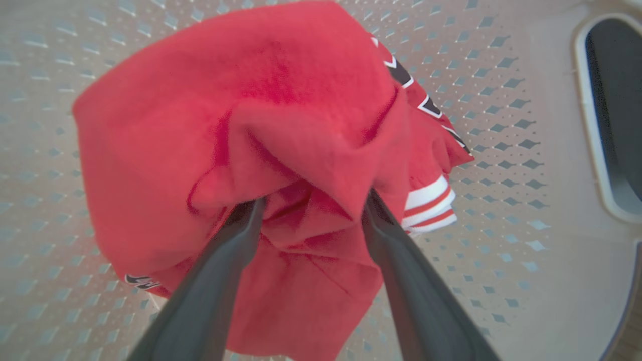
The z-distance from the camera to the spot at (486, 106) is 0.158 meters.
The distance from the camera to the spot at (74, 195) is 0.136 meters.
Comparing the spot at (552, 319) with the spot at (475, 281), the nearer to the camera is the spot at (552, 319).
The spot at (83, 79) appears at a camera distance of 0.118 meters.
Relative to the camera, the spot at (454, 165) sits at a depth of 0.186 meters.
The camera is separated from the spot at (584, 323) by 0.113 meters.
The real-world distance between the spot at (475, 281) and the spot at (552, 319) is approximately 0.046 meters.
